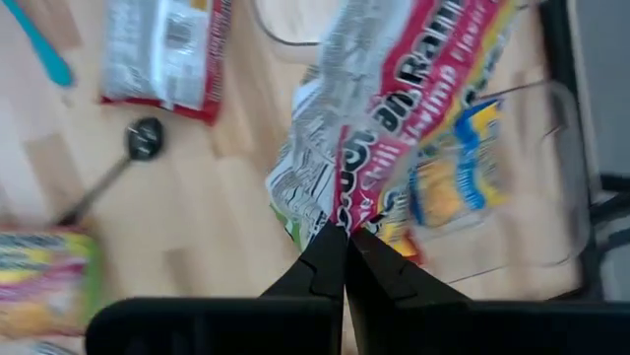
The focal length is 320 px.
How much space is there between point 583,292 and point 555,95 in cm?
26.3

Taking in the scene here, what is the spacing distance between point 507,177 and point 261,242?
0.310 m

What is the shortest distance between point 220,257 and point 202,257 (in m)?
0.020

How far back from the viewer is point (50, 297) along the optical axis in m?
0.300

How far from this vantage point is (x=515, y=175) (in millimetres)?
395

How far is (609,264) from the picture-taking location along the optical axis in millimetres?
411

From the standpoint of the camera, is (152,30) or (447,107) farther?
(152,30)

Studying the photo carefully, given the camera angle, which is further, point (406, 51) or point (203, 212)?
point (203, 212)

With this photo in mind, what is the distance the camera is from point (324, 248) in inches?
3.12

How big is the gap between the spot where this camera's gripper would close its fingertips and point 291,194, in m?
0.026

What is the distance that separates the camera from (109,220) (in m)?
0.341

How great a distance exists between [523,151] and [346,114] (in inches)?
14.89

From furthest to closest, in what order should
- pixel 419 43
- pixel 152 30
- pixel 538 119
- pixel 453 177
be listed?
pixel 538 119 > pixel 453 177 > pixel 152 30 > pixel 419 43

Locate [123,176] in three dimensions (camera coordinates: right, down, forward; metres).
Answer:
(-0.203, -0.004, 0.337)

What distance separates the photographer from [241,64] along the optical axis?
1.113 ft

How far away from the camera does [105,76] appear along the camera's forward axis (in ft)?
0.983

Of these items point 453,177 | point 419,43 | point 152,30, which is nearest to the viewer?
point 419,43

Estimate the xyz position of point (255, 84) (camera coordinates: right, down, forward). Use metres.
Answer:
(-0.064, -0.102, 0.344)

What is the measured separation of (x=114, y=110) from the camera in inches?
12.93

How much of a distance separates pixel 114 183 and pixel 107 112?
7.4cm

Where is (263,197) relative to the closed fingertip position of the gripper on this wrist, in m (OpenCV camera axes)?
(-0.069, 0.002, 0.250)

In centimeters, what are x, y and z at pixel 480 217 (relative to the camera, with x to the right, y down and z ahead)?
(20.5, 4.7, 39.5)

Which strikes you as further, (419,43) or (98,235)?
(98,235)

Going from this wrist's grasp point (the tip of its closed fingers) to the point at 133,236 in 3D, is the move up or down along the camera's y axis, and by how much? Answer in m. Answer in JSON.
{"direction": "down", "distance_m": 0.043}

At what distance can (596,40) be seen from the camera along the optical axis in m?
0.379

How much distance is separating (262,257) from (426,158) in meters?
0.211

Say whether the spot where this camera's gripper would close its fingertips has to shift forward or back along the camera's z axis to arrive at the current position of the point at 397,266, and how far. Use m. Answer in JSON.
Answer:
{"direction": "back", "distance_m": 0.039}
